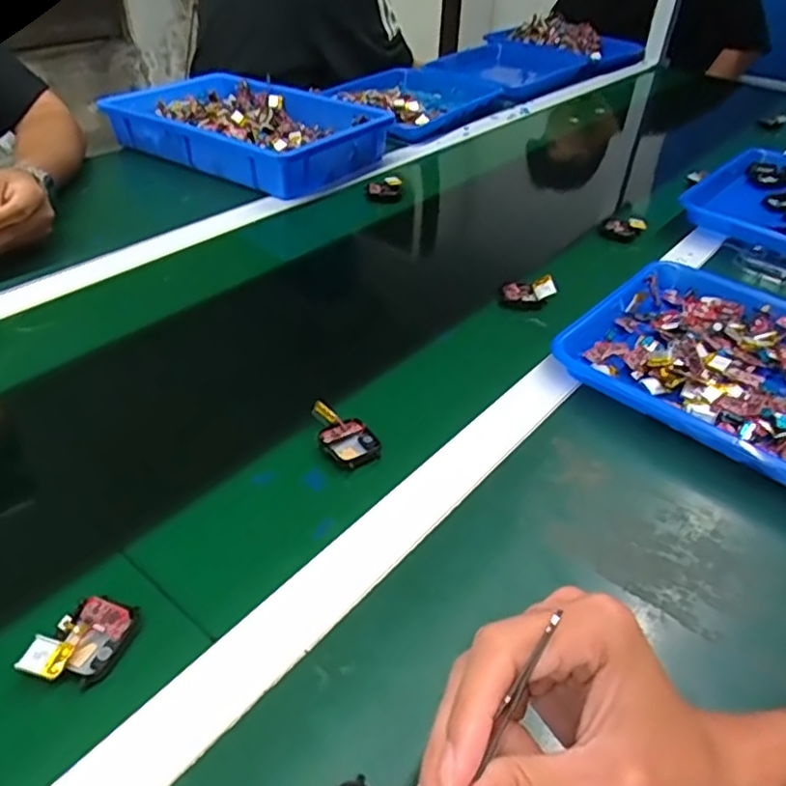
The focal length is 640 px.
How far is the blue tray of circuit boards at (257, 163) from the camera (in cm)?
95.3
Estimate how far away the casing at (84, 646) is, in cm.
34.8
